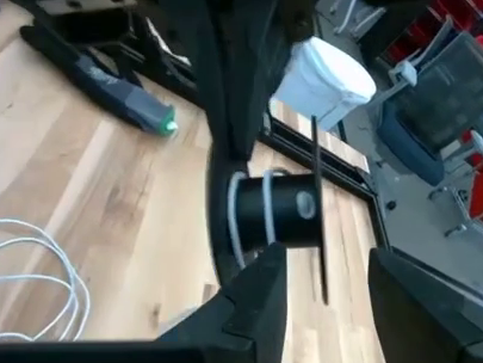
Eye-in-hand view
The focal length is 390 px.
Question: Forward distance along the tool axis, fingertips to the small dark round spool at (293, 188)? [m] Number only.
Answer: 0.035

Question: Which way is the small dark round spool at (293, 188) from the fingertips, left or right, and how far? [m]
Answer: left: 0.011

